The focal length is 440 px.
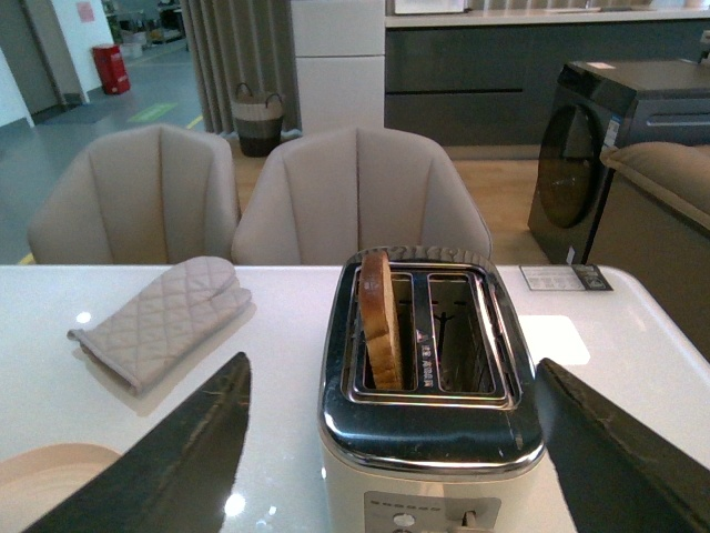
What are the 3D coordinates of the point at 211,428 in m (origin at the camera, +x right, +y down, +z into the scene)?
(-0.025, 0.027, 0.077)

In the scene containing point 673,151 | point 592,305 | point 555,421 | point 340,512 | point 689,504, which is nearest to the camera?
point 689,504

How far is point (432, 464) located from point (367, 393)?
0.203ft

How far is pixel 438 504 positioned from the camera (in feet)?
0.884

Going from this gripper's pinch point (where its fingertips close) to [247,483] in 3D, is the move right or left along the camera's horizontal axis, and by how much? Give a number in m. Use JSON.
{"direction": "left", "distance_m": 0.116}

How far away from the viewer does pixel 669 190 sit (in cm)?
128.2

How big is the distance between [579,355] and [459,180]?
16.57 inches

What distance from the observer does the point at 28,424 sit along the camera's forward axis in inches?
19.90

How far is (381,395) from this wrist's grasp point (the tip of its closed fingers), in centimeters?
20.2

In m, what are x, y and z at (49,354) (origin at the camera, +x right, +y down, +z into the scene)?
(-0.419, 0.114, 0.600)

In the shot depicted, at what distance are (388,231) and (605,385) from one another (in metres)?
0.499

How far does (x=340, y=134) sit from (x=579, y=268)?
1.694 ft

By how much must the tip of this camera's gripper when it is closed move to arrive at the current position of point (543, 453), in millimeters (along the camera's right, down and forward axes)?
(104, 86, 161)

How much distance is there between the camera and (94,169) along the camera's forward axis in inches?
37.60

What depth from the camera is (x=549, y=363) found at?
0.095 m

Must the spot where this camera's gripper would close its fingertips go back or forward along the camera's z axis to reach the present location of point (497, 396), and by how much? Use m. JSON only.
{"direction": "forward", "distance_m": 0.187}

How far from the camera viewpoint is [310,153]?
0.880 meters

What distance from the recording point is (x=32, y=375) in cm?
56.8

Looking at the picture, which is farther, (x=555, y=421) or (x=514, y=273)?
(x=514, y=273)

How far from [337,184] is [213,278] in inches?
13.18

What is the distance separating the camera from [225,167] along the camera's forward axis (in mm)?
910

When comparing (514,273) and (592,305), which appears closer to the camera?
(592,305)

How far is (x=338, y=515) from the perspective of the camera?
12.24 inches

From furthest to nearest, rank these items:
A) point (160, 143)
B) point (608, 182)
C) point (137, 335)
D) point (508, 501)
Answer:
point (608, 182)
point (160, 143)
point (137, 335)
point (508, 501)

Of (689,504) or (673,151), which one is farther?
(673,151)

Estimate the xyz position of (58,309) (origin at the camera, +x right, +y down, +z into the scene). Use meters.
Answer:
(-0.465, 0.059, 0.685)

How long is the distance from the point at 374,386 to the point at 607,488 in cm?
26.3
